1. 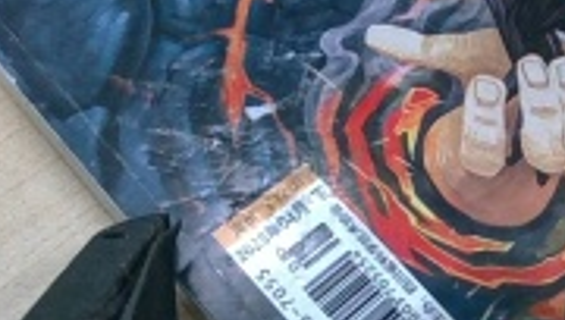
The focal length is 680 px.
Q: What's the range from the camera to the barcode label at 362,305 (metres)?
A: 0.102 m
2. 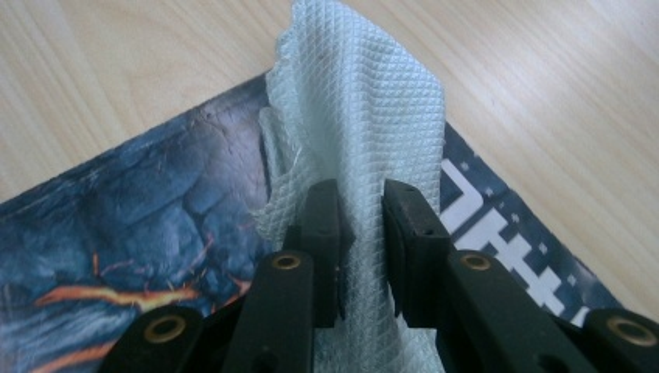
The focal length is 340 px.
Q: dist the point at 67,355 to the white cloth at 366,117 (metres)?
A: 0.102 m
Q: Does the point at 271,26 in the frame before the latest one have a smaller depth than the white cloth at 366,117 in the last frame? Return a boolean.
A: false
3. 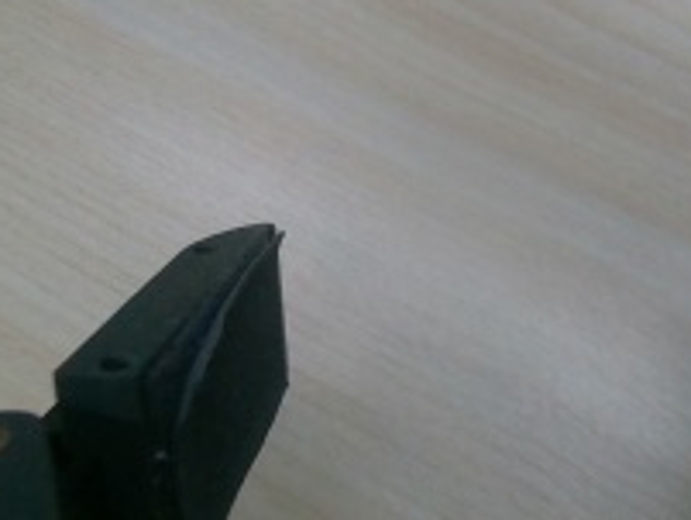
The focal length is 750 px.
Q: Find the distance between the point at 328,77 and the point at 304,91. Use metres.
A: 0.005 m
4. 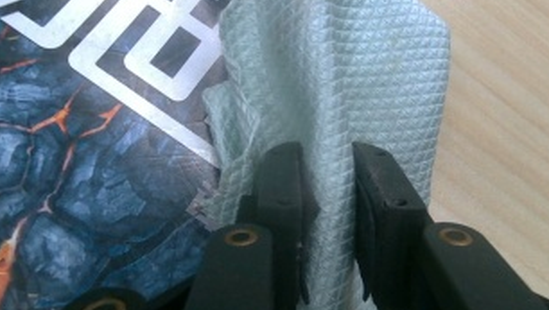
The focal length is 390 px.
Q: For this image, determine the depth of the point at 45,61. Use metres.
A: 0.113 m
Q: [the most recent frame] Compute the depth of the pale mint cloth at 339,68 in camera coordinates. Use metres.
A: 0.096 m
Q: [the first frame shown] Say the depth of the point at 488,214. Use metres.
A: 0.111 m
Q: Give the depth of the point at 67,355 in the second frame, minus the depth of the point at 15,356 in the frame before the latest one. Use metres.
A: -0.045 m
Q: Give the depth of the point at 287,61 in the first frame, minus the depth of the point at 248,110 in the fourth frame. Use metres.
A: 0.025 m
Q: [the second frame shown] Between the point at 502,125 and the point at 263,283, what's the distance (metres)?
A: 0.140 m
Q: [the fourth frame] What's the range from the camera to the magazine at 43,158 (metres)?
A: 0.107 m
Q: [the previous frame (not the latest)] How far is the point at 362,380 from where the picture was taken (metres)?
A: 0.122 m
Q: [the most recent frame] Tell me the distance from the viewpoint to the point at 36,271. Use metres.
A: 0.102 m
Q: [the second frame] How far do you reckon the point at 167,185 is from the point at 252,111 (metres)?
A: 0.039 m
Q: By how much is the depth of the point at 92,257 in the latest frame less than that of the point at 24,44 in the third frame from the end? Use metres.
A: 0.023 m
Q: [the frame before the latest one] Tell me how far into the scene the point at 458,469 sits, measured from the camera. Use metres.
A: 0.115 m
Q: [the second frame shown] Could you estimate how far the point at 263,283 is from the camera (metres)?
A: 0.060 m
